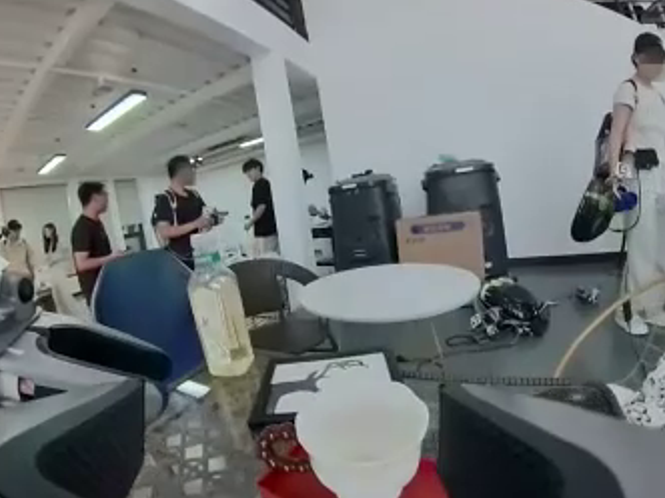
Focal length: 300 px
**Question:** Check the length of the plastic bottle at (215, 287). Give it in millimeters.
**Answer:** Estimated 231 mm.

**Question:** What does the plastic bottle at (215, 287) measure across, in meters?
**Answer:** Best guess: 0.082 m.

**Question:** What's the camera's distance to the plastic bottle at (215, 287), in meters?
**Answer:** 0.467 m or so.

